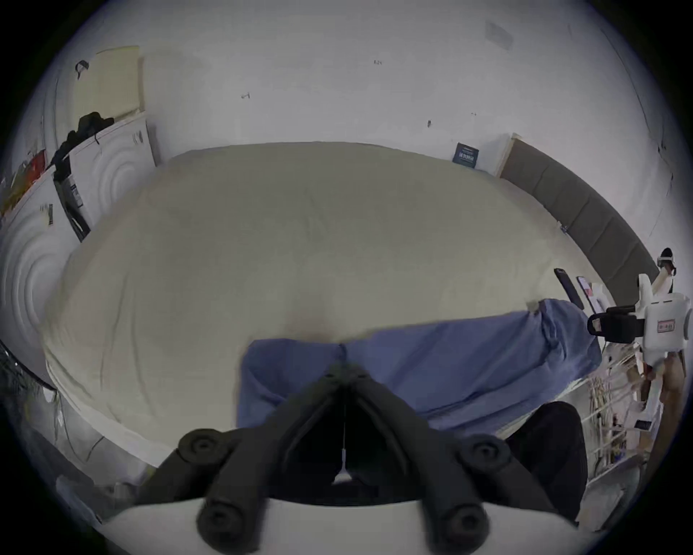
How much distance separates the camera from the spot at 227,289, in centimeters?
It's about 25.8 cm away.
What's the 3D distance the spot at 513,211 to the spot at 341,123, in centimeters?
Somewhere around 88.8 cm.
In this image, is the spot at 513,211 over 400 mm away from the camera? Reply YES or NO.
YES.
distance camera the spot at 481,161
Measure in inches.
Roughly 39.5 in from the viewpoint.
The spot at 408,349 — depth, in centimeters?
Somewhere near 22.0 cm.
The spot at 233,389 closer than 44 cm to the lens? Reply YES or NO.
YES.
